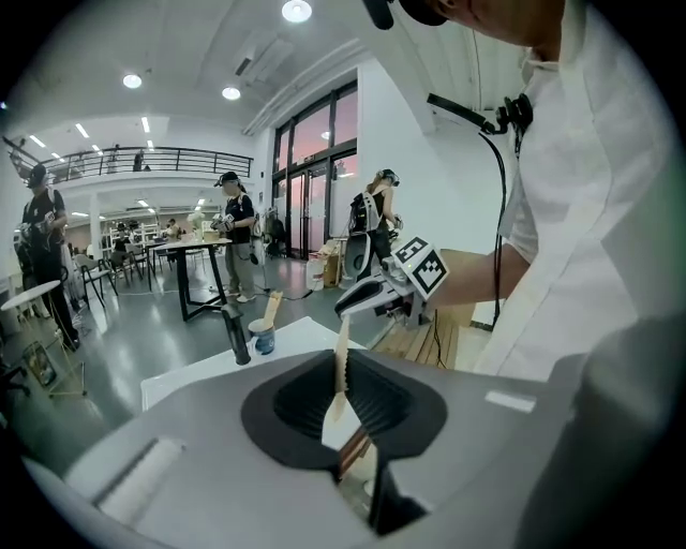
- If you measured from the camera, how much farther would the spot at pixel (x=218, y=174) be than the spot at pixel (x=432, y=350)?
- Approximately 2.63 m
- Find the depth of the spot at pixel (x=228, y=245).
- Approximately 1.60 m
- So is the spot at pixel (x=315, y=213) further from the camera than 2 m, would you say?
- Yes
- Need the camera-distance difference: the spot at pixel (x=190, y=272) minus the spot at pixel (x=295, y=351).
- Approximately 2.24 m
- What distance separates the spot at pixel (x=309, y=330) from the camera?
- Approximately 0.58 m
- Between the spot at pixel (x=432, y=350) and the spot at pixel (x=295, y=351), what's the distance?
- Approximately 1.47 m
